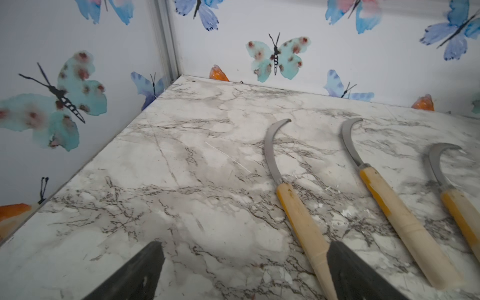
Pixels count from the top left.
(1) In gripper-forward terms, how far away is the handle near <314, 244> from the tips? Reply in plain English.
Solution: About 1.7 in.
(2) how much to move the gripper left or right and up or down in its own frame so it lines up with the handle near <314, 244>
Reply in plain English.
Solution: The gripper should go 2.6 in right and 2.1 in down.
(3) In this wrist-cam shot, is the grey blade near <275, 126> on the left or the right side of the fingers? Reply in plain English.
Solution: Right for the grey blade near <275, 126>.
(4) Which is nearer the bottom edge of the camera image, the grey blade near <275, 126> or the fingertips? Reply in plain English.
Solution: The fingertips are nearer the bottom of the camera image than the grey blade near <275, 126>.
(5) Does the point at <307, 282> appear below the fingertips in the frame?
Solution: Yes.
